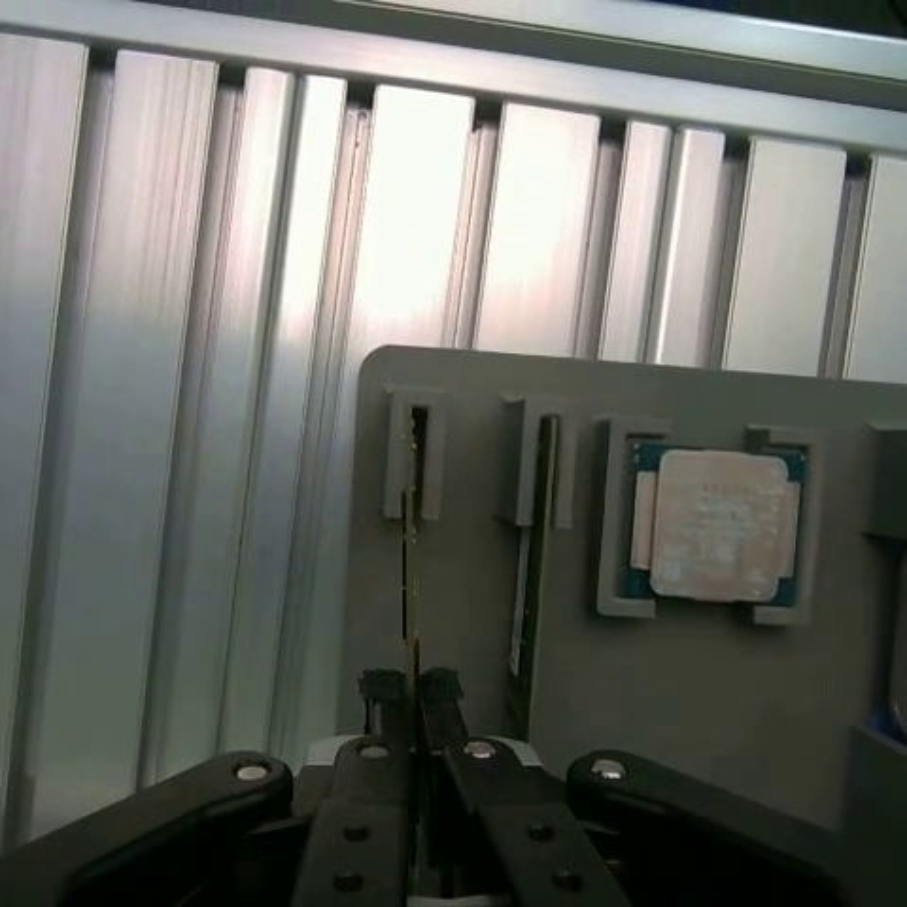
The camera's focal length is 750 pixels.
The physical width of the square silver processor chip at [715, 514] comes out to 2 in.
